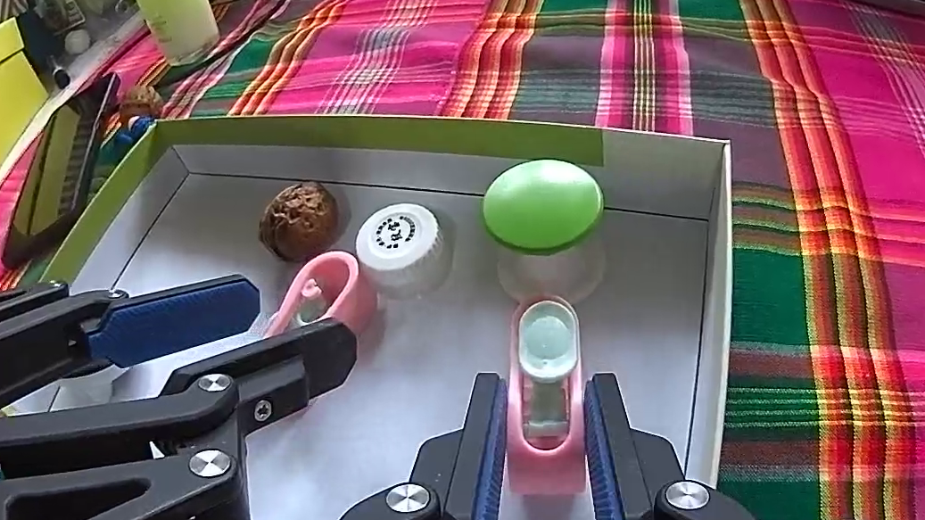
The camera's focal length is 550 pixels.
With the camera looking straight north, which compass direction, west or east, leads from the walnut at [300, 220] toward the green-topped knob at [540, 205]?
east
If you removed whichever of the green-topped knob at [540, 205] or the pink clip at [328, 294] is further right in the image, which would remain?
the pink clip
